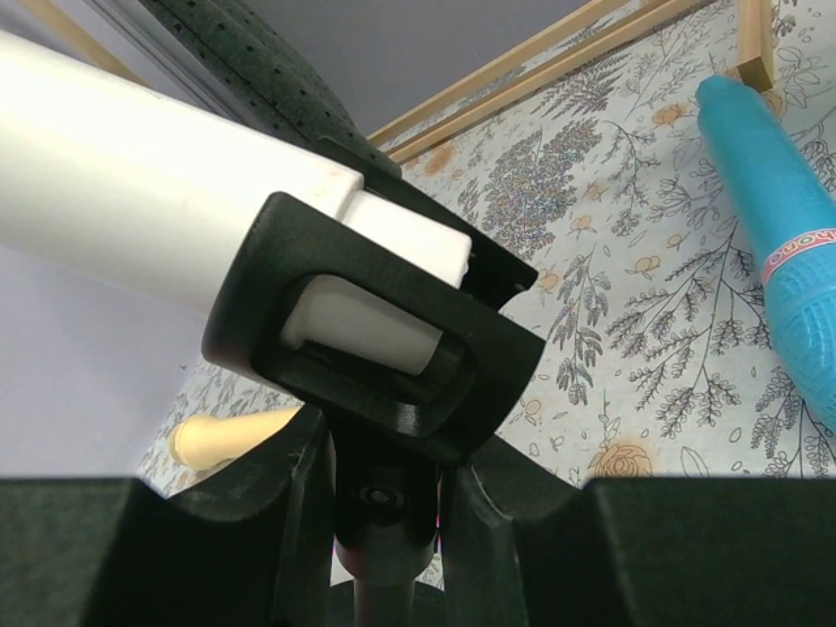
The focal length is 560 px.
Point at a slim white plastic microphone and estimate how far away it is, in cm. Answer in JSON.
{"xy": [7, 143], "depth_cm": 7.2}
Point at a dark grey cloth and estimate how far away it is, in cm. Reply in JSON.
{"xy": [248, 58], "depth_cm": 37.4}
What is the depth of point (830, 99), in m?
0.285
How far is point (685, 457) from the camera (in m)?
0.230
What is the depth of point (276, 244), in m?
0.073
